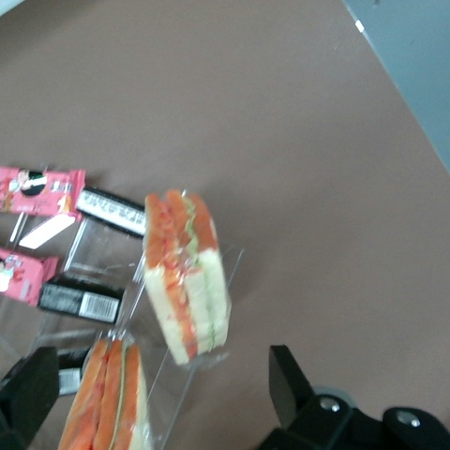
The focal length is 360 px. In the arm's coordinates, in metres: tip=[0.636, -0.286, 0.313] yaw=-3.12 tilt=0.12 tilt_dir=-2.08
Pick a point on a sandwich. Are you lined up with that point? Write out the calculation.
Sandwich: pixel (184, 277)
Going straight down, the gripper lands at: (168, 302)
Gap right in the picture ~ 0.010 m
Gap up in the picture ~ 0.020 m
Picture right, in the arm's axes = (cos(yaw), sin(yaw)) = (cos(-3.12), sin(-3.12)) = (-1.000, -0.022)
Picture up, in the arm's axes = (-sin(yaw), cos(yaw)) = (0.022, -1.000)
Move = gap right * picture right + gap up * picture up = 0.010 * (-1.000, -0.022) + 0.020 * (0.022, -1.000) = (-0.010, -0.020) m
Goal = tip + move = (0.636, -0.286) + (-0.010, -0.020) = (0.626, -0.306) m
Distance to move = sqrt((-0.010)**2 + (-0.020)**2) = 0.022 m
Lined up (within 0.02 m)? 0.022 >= 0.02, so no
